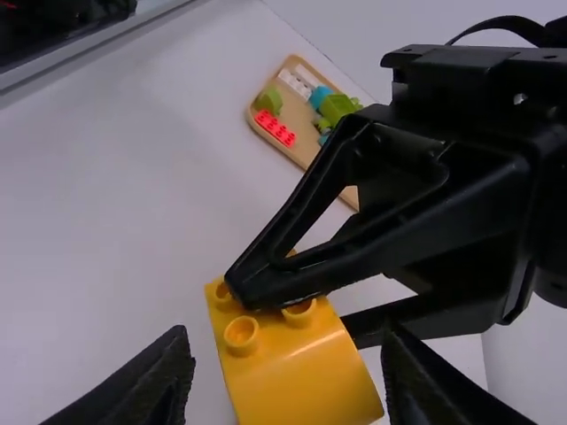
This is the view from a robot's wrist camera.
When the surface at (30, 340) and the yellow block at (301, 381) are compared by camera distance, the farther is the surface at (30, 340).
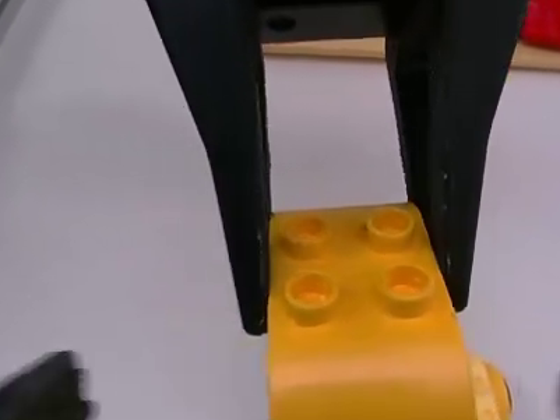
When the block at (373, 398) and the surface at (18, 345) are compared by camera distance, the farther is the surface at (18, 345).
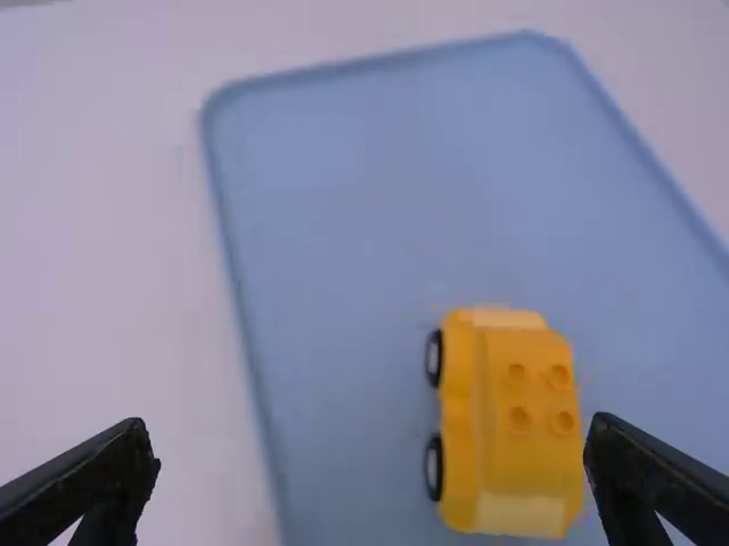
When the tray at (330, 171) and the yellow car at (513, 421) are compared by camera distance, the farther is the tray.
